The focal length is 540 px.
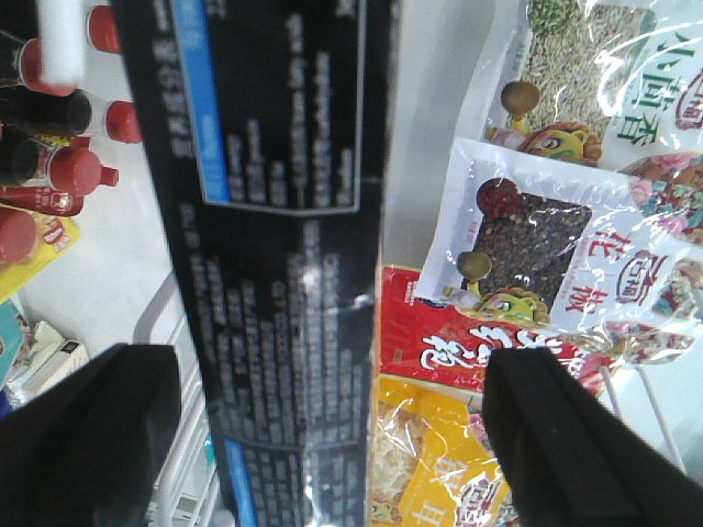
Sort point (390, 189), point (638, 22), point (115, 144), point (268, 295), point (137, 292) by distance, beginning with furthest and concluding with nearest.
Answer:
point (137, 292) → point (115, 144) → point (390, 189) → point (638, 22) → point (268, 295)

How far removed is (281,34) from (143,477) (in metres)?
0.073

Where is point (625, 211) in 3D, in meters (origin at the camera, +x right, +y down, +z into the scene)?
(0.180, -0.020, 0.342)

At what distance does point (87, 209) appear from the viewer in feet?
1.873

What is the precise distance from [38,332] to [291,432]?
686 mm

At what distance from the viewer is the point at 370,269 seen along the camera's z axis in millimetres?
90

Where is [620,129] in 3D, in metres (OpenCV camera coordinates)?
(0.179, -0.073, 0.347)

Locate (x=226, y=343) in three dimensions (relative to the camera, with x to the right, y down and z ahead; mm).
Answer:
(-21, 19, 101)

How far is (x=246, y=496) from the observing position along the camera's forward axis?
5.28 inches

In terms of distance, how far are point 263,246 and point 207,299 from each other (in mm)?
17

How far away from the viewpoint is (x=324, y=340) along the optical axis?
0.324ft

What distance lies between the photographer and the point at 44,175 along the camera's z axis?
0.362 m

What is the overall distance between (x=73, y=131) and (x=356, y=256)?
1.310 feet

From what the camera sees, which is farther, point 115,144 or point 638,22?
point 115,144

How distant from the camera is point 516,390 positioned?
94 mm

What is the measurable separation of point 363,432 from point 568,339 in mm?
334

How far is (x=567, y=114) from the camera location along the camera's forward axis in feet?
1.119

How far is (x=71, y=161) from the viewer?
356mm

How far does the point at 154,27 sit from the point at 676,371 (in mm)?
589

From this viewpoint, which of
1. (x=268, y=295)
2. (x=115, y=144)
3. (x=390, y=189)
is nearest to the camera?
(x=268, y=295)

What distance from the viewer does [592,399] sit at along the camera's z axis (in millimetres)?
92

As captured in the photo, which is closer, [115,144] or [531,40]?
[531,40]

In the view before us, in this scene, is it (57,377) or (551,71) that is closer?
(551,71)
